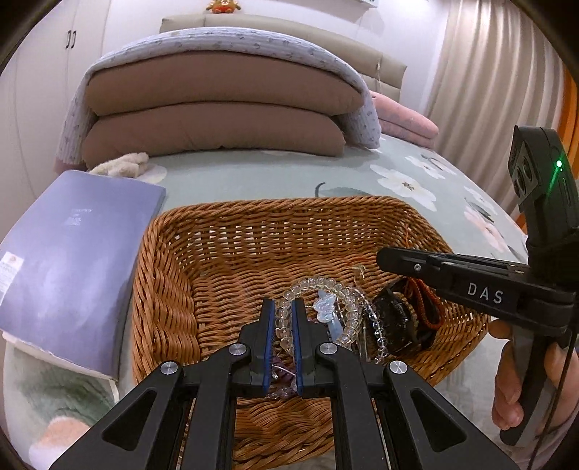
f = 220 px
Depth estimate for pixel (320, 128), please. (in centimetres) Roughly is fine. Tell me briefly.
Close to 46 centimetres.
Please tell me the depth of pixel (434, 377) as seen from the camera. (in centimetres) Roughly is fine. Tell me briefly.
About 10 centimetres from the camera.
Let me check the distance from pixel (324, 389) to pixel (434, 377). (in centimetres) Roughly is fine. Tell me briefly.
Roughly 10 centimetres in a straight line.
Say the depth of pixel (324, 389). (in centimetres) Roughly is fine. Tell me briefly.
Close to 7 centimetres.
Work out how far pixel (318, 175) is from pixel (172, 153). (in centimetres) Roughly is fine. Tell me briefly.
Just about 30 centimetres.
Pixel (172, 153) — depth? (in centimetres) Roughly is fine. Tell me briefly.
Estimated at 38 centimetres.
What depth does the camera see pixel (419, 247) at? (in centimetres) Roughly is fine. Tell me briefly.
Looks like 23 centimetres.
